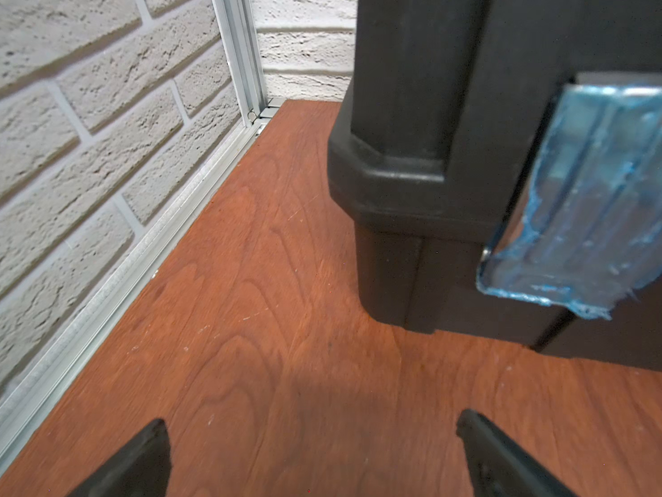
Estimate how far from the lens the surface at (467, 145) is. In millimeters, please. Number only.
83

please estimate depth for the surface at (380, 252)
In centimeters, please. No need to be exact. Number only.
13

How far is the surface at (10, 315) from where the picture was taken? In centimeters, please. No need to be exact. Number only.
22

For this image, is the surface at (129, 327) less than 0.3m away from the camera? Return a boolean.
true

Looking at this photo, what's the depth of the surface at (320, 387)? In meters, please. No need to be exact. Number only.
0.17

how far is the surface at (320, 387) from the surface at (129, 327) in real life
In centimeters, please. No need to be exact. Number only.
14

